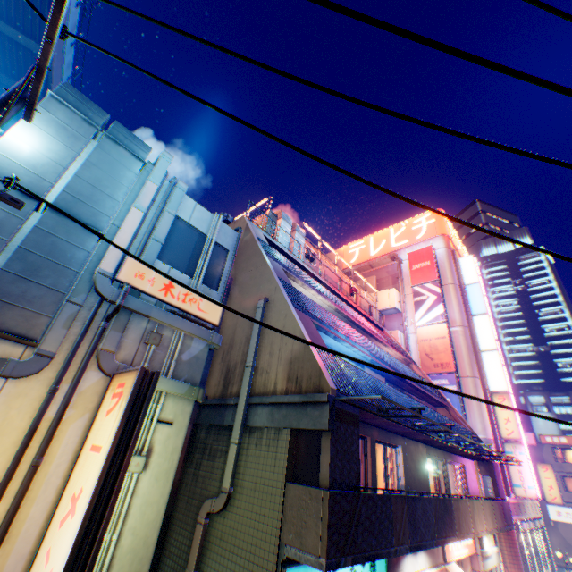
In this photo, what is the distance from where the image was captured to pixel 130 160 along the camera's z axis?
23.8 feet

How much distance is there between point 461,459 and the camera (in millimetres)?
16391

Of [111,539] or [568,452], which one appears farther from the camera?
[568,452]

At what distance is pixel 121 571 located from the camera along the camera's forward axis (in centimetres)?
534

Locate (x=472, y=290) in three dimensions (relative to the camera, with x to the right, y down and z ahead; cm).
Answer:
(1829, 48, 2808)

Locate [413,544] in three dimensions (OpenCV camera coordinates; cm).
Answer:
(342, 695, 768)

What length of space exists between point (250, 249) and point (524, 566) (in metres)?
28.0

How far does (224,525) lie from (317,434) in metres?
3.11

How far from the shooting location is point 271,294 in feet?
33.7

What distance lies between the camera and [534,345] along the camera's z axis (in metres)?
63.8

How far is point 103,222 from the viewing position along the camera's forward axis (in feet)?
20.9

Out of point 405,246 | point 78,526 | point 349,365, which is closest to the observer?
point 78,526

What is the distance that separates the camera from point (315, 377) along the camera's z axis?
7270 mm

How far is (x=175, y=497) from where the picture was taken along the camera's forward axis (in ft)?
28.4

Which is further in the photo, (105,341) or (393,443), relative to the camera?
(393,443)

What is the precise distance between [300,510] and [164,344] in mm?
4797

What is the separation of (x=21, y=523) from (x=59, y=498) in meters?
0.56

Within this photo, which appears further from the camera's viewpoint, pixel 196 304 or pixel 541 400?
pixel 541 400

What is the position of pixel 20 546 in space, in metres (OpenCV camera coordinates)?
(-4.21, 4.12, 4.52)

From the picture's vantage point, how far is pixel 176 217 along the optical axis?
8.45m

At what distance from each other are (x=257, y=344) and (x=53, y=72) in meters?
22.1

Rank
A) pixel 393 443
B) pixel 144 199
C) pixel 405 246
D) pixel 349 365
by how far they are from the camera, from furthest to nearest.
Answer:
1. pixel 405 246
2. pixel 393 443
3. pixel 349 365
4. pixel 144 199

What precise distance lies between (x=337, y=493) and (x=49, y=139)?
9563mm
